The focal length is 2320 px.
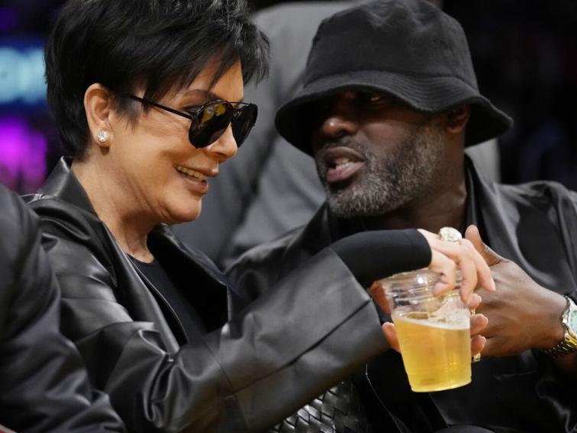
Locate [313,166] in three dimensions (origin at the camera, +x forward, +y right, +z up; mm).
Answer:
(7331, 77, 157)

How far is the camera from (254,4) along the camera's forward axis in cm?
530

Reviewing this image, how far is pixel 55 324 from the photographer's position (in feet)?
11.5

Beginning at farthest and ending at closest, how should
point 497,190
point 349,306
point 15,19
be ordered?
point 15,19 > point 497,190 > point 349,306

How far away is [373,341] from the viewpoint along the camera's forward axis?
396 cm

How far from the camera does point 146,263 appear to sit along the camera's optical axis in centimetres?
500

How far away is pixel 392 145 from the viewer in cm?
593

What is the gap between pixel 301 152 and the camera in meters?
7.34

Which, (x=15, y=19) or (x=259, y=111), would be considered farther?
(x=15, y=19)

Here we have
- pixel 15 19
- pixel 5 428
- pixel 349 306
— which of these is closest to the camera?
pixel 5 428

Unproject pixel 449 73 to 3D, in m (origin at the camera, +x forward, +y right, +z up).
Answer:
(5.96, 0.41, 0.37)

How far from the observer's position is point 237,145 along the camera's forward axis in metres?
5.01

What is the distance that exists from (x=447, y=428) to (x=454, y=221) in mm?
1724

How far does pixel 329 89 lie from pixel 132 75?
4.14 ft

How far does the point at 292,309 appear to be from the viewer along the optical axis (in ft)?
12.9

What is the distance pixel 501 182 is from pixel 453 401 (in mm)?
13154

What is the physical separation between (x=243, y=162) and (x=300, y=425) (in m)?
2.82

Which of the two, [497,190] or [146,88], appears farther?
[497,190]

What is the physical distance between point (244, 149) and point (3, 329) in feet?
12.9

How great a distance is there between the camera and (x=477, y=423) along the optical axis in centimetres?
552

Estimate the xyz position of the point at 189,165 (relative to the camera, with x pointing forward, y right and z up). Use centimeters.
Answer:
(481, -20, 11)

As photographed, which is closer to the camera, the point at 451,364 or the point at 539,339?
the point at 451,364

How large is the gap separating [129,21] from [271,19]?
3.18 meters
